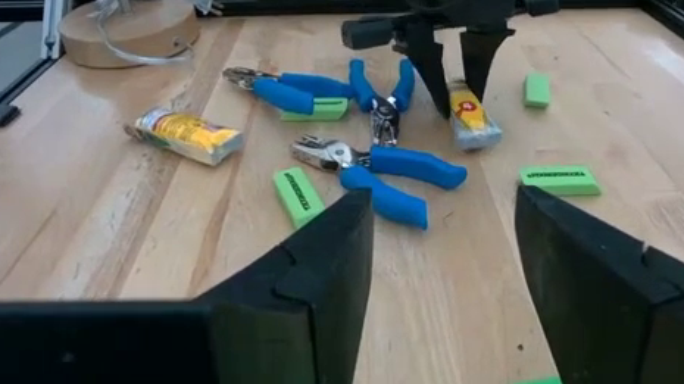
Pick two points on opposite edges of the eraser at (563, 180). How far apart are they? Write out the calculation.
Actual span: about 5.3 cm
Endpoints: (521, 180), (595, 180)
Apparent span = 595 - 521 = 74 px
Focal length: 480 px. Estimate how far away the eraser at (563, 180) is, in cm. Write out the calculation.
Distance = focal length * actual span / apparent span = 480 * 5.3 / 74 = 34.4 cm
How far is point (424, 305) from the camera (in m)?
0.27
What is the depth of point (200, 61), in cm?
51.0
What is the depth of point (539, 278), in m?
0.09
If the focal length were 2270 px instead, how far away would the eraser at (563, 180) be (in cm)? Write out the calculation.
Distance = focal length * actual span / apparent span = 2270 * 5.3 / 74 = 162.6 cm
